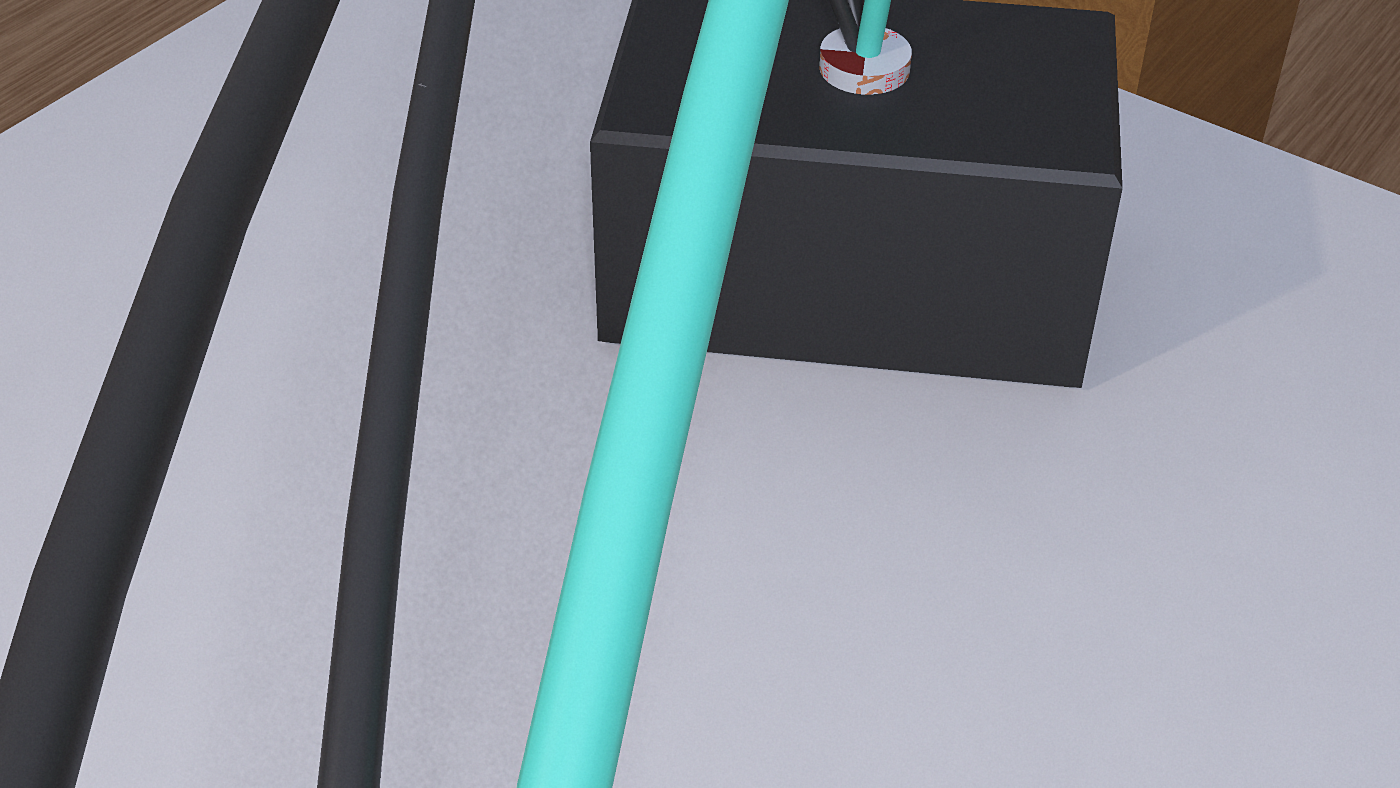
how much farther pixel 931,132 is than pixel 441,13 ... 25.7 cm.
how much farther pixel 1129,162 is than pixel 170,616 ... 11.7 cm.
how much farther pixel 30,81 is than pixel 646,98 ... 127.3 cm.
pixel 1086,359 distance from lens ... 43.8 cm.
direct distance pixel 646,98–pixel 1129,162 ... 15.6 cm.
